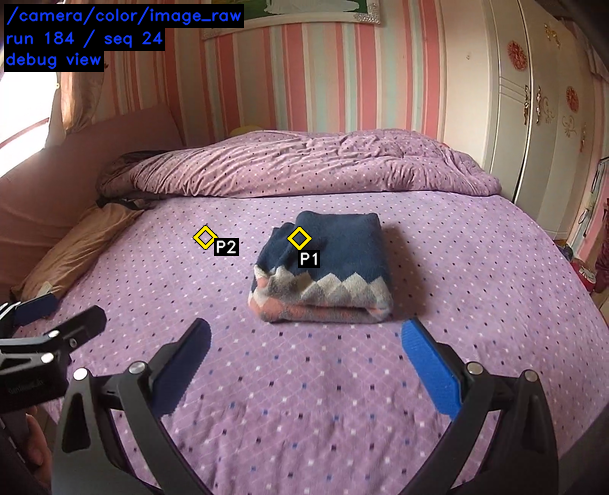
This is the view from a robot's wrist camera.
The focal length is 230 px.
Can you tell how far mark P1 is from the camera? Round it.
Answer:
49 centimeters
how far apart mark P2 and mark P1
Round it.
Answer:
37 centimeters
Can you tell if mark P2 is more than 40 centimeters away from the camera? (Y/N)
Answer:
Y
